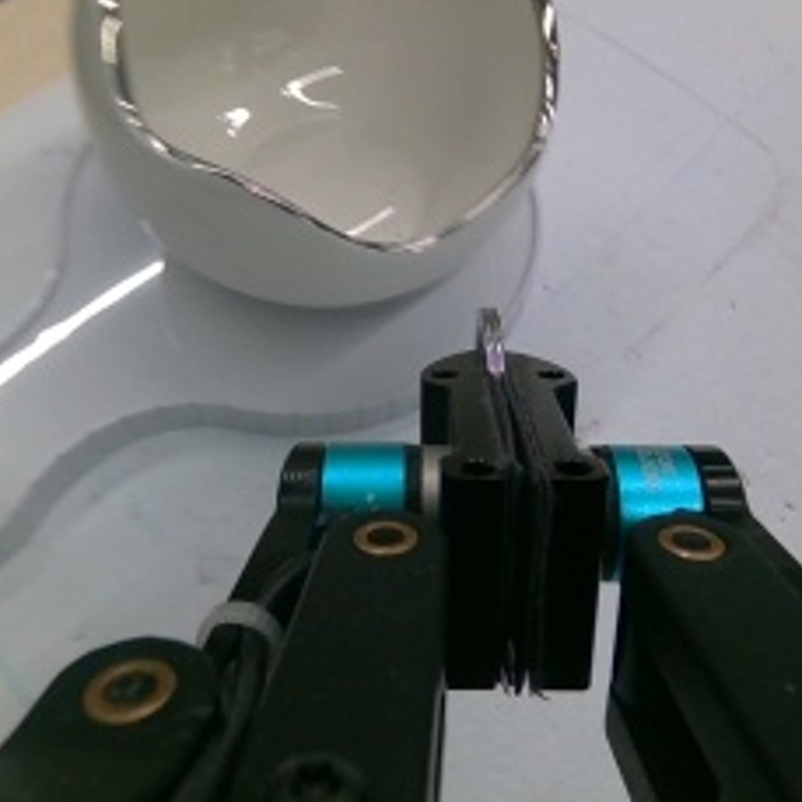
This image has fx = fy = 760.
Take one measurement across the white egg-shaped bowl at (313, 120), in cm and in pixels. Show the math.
True span: about 12.2 cm
Edge pixels: (92, 134), (548, 134)
Span in pixels = 548 - 92 = 456 px
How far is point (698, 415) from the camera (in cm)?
26.0
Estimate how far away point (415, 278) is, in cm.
21.5
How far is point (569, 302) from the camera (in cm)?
27.6
